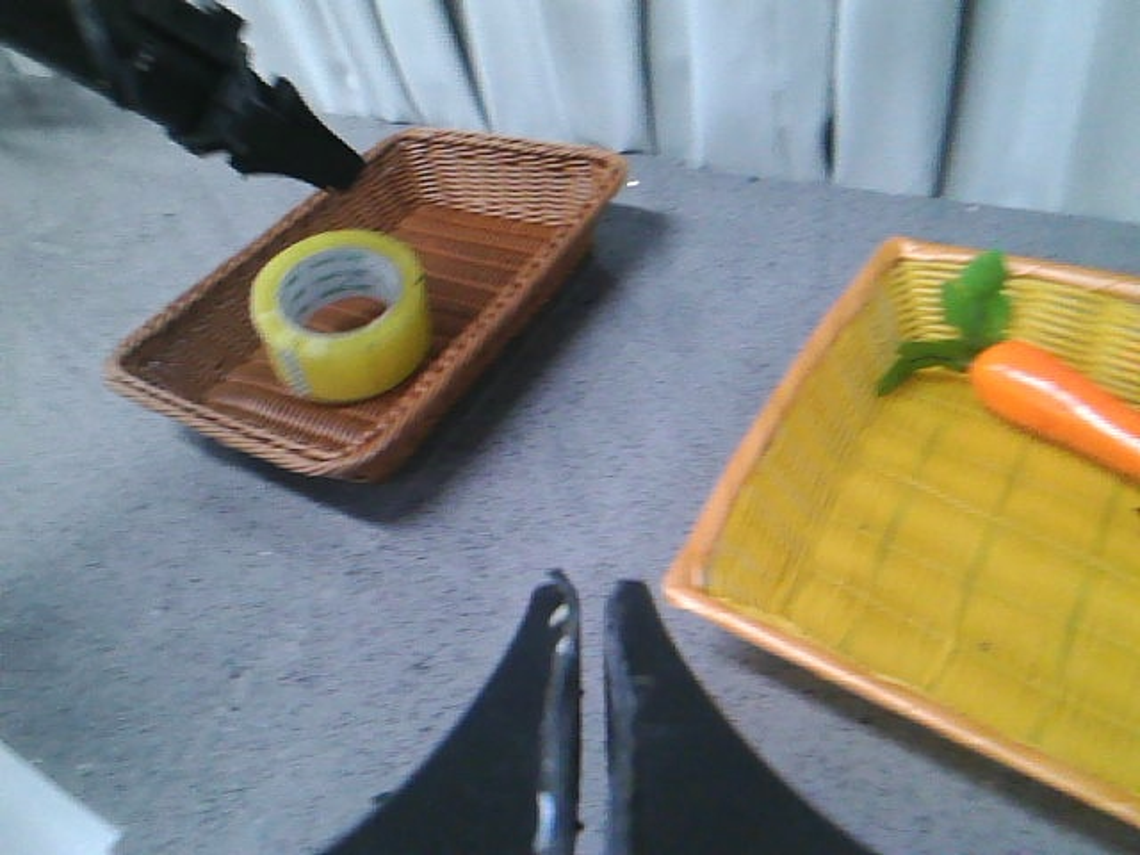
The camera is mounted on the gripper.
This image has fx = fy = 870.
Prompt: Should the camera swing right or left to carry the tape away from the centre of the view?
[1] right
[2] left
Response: 1

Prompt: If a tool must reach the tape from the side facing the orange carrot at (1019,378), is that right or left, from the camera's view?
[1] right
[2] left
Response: 1

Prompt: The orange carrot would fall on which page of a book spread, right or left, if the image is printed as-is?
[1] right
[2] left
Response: 1

